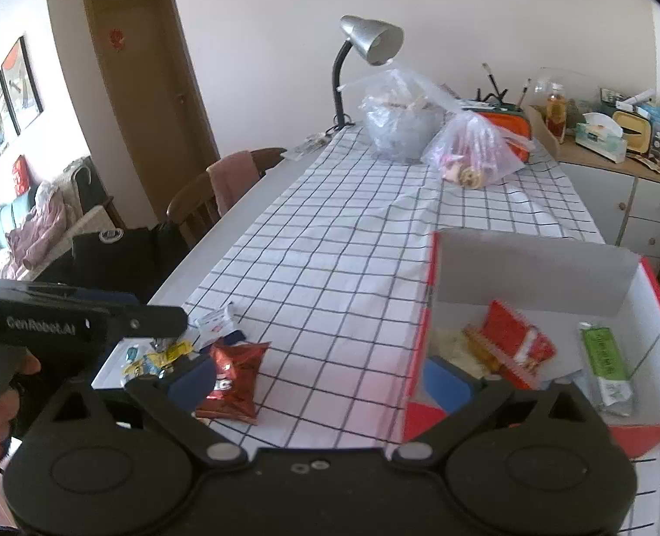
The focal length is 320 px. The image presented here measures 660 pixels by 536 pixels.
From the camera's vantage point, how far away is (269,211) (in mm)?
673

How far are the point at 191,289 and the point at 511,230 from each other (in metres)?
0.56

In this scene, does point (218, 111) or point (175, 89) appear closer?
point (218, 111)

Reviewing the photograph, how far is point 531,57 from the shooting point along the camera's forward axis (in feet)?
2.47

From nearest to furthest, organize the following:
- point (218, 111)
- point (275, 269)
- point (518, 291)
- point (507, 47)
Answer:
1. point (518, 291)
2. point (275, 269)
3. point (507, 47)
4. point (218, 111)

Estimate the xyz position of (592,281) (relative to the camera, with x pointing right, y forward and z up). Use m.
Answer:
(0.321, 0.300, -0.011)

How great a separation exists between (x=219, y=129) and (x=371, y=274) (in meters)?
1.16

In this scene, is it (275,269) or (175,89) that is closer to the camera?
(275,269)

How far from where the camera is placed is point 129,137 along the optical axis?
1836 millimetres

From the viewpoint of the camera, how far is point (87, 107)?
1.43 meters

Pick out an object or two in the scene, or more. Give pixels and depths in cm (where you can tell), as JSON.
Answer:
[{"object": "dark red chip bag", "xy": [232, 380], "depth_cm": 30.4}, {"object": "green bar", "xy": [604, 365]}, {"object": "red-and-white packet", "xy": [517, 345], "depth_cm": 27.6}, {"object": "bench", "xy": [328, 265], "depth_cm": 50.0}, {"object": "red box", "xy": [420, 360]}, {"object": "pale yellowish bag", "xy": [451, 350], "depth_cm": 29.9}]

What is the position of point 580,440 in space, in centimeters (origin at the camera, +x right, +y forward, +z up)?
(5.6, 4.8, -3.7)

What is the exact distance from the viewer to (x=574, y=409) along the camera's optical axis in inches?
2.46

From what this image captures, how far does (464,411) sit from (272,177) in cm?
84.5

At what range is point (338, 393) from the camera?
0.33 metres

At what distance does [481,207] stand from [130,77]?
244.7cm

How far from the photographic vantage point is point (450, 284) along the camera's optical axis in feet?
1.25

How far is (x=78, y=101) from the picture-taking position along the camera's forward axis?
53.18 inches
